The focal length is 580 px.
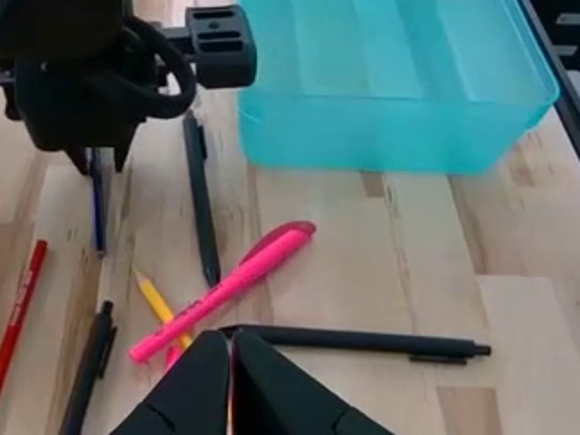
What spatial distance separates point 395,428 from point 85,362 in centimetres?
16.2

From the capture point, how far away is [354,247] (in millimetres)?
364

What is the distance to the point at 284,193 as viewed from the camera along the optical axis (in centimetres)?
38.2

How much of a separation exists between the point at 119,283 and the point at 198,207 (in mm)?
70

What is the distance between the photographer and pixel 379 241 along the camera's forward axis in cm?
36.9

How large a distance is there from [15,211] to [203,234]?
120 mm

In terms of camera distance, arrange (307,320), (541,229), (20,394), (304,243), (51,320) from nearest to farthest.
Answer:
1. (20,394)
2. (51,320)
3. (307,320)
4. (304,243)
5. (541,229)

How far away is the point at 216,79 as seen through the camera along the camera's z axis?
26.2cm

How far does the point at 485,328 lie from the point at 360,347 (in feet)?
0.248

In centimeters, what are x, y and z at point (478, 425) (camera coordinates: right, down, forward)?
(9.4, 10.6, 30.9)

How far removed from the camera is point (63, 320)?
30.3 cm

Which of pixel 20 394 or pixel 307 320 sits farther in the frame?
pixel 307 320

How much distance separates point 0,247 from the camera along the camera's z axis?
323mm

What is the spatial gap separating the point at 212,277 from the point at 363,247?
0.313 ft

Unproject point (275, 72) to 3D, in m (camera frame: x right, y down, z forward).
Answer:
(-0.013, -0.109, 0.454)

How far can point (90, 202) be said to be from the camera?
0.353 metres

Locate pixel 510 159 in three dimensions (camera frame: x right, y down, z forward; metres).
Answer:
(0.146, -0.038, 0.430)

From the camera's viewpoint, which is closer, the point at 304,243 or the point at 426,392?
the point at 426,392

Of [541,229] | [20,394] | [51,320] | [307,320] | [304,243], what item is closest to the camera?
[20,394]

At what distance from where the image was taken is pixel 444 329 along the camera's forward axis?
339mm

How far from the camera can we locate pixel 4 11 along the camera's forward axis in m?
0.202

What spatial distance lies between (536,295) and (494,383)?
66mm

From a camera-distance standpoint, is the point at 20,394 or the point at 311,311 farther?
the point at 311,311
